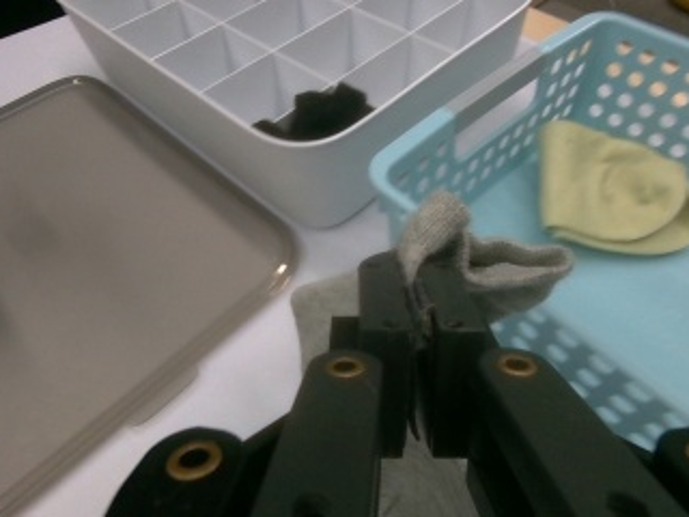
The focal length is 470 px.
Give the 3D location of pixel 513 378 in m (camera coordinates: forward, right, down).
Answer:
(0.067, 0.025, 0.017)

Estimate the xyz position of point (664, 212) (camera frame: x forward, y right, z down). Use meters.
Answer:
(0.269, 0.189, -0.027)

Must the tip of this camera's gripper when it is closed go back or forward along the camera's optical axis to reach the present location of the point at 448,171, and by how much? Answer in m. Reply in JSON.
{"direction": "forward", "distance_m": 0.153}

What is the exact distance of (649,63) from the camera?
0.931ft

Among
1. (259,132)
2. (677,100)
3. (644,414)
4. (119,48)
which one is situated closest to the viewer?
(644,414)

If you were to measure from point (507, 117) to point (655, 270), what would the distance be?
0.138m

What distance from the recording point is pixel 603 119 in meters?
0.325

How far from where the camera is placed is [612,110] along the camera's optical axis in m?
0.317

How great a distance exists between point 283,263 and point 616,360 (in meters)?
0.190

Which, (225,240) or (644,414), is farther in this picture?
(225,240)

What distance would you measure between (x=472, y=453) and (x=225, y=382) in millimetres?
200

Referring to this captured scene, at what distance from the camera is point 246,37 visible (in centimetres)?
34.9

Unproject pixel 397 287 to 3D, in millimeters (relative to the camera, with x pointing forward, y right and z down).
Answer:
(93, 11, 6)

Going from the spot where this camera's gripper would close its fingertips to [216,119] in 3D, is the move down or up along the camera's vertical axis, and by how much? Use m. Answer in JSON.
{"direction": "up", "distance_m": 0.090}

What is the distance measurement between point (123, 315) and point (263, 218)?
104mm

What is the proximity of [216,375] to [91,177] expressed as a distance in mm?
196

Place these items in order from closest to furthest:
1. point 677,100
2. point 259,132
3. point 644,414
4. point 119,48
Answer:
point 644,414
point 259,132
point 677,100
point 119,48

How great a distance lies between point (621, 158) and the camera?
292mm

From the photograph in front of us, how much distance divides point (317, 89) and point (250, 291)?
147 mm

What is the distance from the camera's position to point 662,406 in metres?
0.162

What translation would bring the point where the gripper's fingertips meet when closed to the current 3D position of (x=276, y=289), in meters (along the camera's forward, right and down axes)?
(0.172, -0.053, 0.010)

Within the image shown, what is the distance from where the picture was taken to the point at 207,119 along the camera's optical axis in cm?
28.8

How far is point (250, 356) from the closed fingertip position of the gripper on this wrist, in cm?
16.9

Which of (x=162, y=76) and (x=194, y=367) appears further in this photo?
(x=162, y=76)

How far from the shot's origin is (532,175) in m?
0.320

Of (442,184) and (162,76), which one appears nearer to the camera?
(442,184)

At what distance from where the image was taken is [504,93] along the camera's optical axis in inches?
10.32
